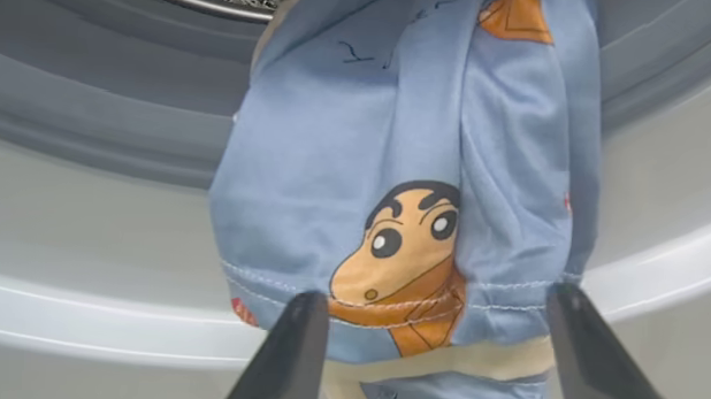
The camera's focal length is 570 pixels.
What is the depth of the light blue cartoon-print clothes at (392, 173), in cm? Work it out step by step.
True size ≈ 10.5 cm
Edges: (215, 173), (599, 173)
Size in pixels = 599 - 215 = 384 px
Distance = focal length × true size / size in pixels = 570 × 10.5 / 384 = 15.6 cm
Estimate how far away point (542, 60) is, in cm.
14.4
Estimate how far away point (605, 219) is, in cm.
20.4
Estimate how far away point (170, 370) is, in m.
0.217
